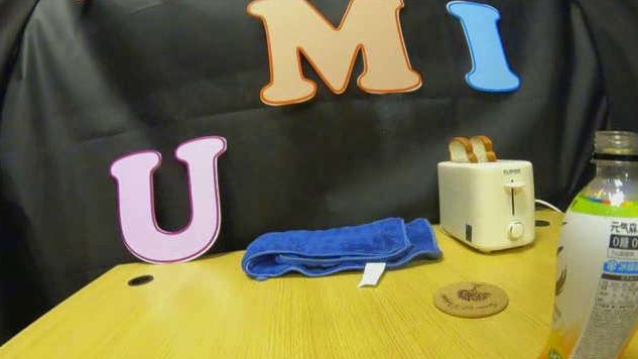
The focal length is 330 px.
What's the camera's distance to the surface at (187, 207)?
67.1 centimetres
What is the distance between the surface at (413, 354) and the surface at (350, 217), measured point to point?
46.2 centimetres
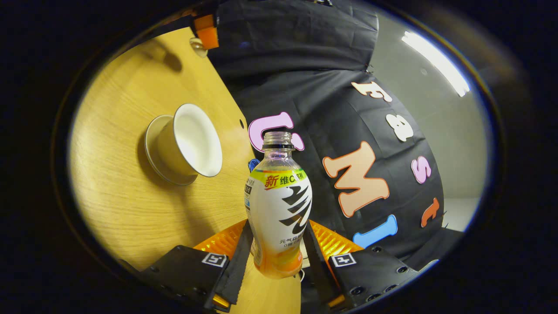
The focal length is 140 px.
What's the camera's distance to the surface at (278, 145)?
12.4 centimetres
What is the distance between the surface at (327, 179) and the surface at (246, 234), measured point to point?
64.8 centimetres
